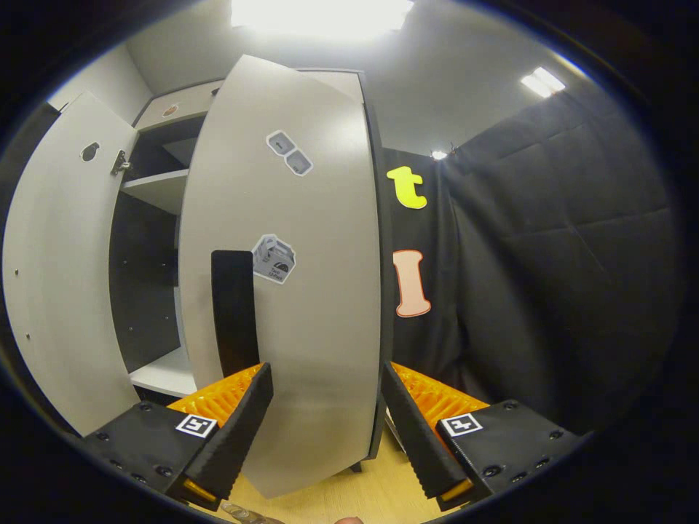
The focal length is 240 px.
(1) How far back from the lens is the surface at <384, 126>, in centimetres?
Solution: The surface at <384, 126> sits about 112.8 cm away.
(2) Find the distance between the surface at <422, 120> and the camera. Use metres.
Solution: Around 1.124 m.
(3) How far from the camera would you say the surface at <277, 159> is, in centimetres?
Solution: It's 30.6 cm away.
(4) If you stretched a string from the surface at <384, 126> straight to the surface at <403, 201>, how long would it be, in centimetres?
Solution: Approximately 56.9 cm.
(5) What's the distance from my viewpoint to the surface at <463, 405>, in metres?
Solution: About 0.084 m.
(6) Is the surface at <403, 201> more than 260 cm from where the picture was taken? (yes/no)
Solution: No.
